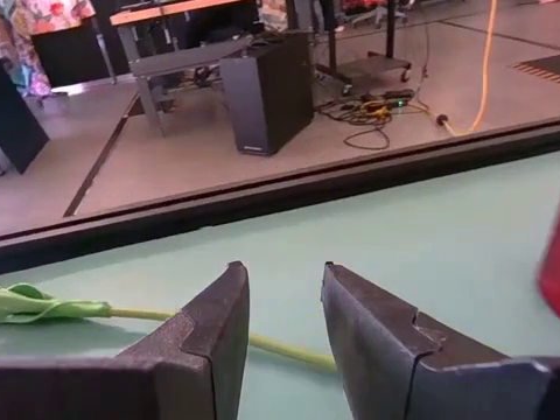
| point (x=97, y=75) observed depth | 4.4m |
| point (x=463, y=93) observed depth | 2.6m |
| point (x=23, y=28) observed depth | 4.1m |
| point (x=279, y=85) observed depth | 2.2m |
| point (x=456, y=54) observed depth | 3.3m |
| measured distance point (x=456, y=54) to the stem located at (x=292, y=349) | 3.8m |
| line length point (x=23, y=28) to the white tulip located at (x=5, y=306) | 5.3m |
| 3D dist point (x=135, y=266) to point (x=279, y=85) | 2.1m |
